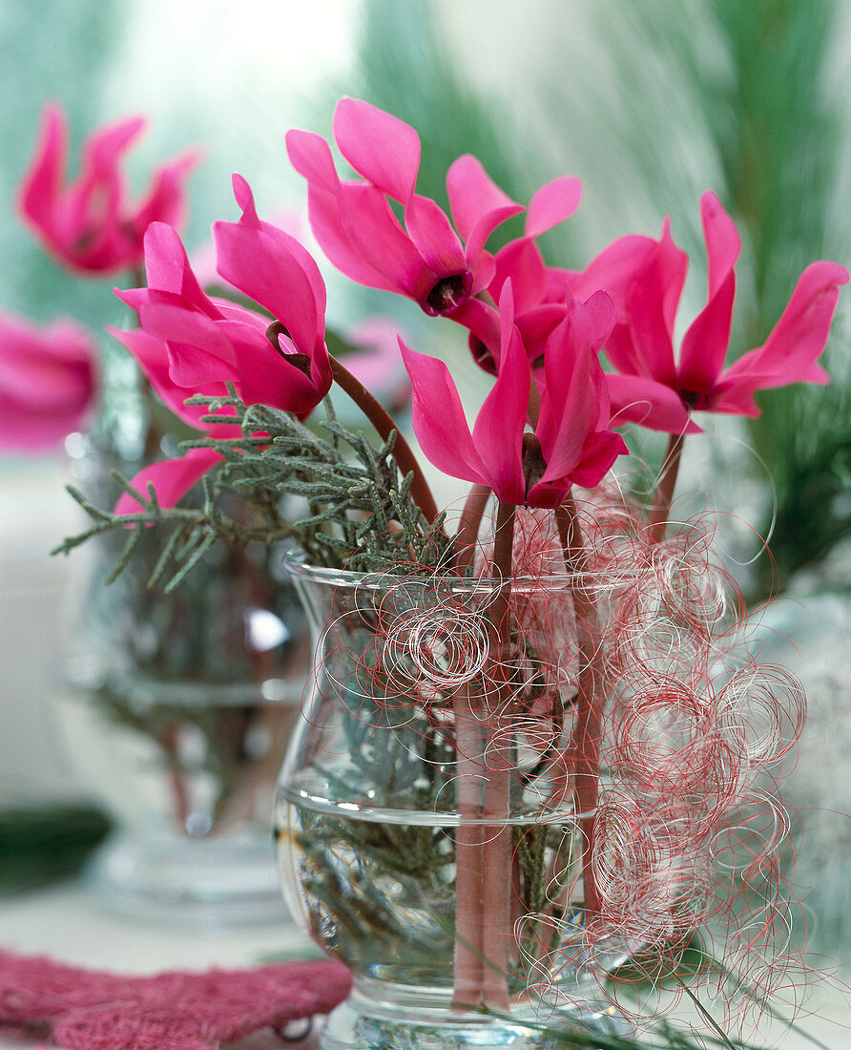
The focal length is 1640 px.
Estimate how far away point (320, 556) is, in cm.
32.6
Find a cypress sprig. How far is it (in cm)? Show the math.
Pixel: (271, 483)
Endpoints: (79, 502), (444, 517)
Apparent span = sqrt((444 - 79)^2 + (517 - 502)^2) = 365 px
Physical span ≈ 7.0 cm
Depth = focal length * physical span / apparent span = 1640 * 7.0 / 365 = 31.5 cm
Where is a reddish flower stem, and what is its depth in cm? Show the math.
Pixel: (469, 800)
Endpoints: (469, 1006), (473, 485)
Apparent span = sqrt((473 - 469)^2 + (1006 - 485)^2) = 521 px
Physical span ≈ 9.7 cm
Depth = focal length * physical span / apparent span = 1640 * 9.7 / 521 = 30.5 cm
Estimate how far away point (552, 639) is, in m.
0.308
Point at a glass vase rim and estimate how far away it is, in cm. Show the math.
Pixel: (384, 577)
Endpoints: (283, 565), (575, 584)
Apparent span = sqrt((575 - 283)^2 + (584 - 565)^2) = 293 px
Physical span ≈ 5.4 cm
Depth = focal length * physical span / apparent span = 1640 * 5.4 / 293 = 30.2 cm
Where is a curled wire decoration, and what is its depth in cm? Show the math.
Pixel: (647, 739)
Endpoints: (420, 567), (794, 966)
Apparent span = sqrt((794 - 420)^2 + (966 - 567)^2) = 547 px
Physical span ≈ 10.5 cm
Depth = focal length * physical span / apparent span = 1640 * 10.5 / 547 = 31.5 cm
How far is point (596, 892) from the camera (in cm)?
31.1
